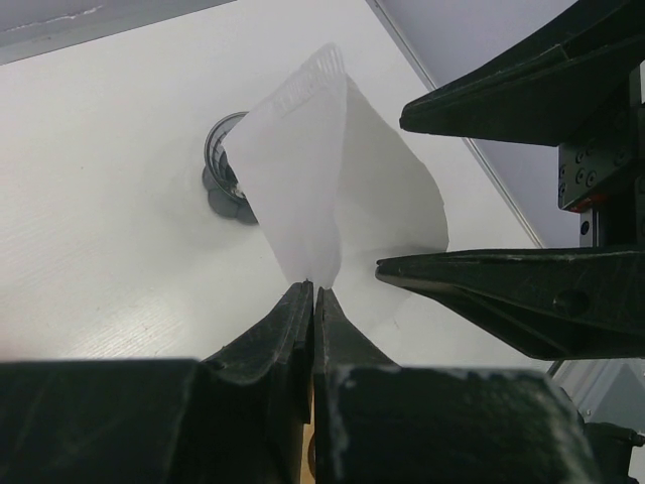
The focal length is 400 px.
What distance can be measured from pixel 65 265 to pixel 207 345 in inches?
6.26

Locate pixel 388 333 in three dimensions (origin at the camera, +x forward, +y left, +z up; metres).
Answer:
(0.500, -0.078, -0.111)

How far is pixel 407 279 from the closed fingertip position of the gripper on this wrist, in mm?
36

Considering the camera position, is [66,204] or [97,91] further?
[97,91]

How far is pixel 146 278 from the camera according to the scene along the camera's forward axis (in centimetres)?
40.8

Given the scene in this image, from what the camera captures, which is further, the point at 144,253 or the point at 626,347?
the point at 144,253

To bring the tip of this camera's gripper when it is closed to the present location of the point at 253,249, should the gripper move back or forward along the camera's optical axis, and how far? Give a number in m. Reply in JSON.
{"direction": "forward", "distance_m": 0.310}

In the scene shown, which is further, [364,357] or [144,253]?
[144,253]

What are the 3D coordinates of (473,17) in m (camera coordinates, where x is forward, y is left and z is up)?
(0.595, -0.223, 0.347)

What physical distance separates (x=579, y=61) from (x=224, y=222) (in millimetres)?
380

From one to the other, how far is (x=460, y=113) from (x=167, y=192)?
0.355 meters

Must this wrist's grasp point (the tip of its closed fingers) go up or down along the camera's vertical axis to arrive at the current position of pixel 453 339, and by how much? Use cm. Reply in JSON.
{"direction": "down", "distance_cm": 11.1}

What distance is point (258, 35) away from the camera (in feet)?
1.769

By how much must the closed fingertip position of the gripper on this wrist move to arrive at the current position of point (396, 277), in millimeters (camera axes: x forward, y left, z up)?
(8, -32, 3)

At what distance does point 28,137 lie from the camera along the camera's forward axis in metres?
0.399

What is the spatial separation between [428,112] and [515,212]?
1.775 feet

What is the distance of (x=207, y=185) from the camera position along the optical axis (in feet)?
1.493

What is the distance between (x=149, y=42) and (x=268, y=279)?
0.323m

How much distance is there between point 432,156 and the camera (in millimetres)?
606

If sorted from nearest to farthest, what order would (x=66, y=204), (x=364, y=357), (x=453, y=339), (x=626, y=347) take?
(x=364, y=357)
(x=626, y=347)
(x=66, y=204)
(x=453, y=339)

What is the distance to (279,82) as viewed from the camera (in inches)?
21.03

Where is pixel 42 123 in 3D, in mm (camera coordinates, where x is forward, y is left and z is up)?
(407, 296, 127)

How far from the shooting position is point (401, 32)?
2.203 feet

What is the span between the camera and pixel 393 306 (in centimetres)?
51.3

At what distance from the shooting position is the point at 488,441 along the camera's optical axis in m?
0.030

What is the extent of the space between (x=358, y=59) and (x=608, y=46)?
514 millimetres

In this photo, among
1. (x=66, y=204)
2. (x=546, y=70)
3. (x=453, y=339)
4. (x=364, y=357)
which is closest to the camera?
(x=364, y=357)
